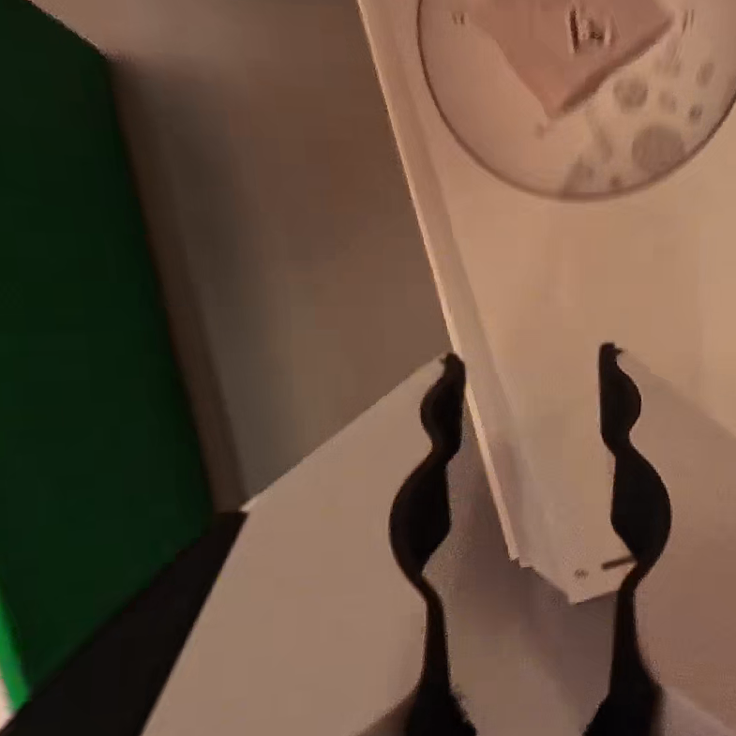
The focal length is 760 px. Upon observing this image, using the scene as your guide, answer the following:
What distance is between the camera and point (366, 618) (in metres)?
0.079

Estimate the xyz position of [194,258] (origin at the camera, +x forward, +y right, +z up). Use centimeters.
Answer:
(23.0, -4.4, 2.8)

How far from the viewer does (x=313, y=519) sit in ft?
0.311

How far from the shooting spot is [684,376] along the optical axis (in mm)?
196

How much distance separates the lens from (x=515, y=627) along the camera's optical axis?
219 mm

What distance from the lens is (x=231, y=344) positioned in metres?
0.231

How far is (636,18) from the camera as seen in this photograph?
0.190 metres

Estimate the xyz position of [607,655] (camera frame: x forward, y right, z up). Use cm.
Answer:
(21.3, 7.3, -8.9)

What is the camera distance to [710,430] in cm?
10.1

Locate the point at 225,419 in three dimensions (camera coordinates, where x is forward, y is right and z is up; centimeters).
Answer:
(23.4, -3.8, -1.7)

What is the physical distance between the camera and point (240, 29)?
219mm

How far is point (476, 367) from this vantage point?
0.212m
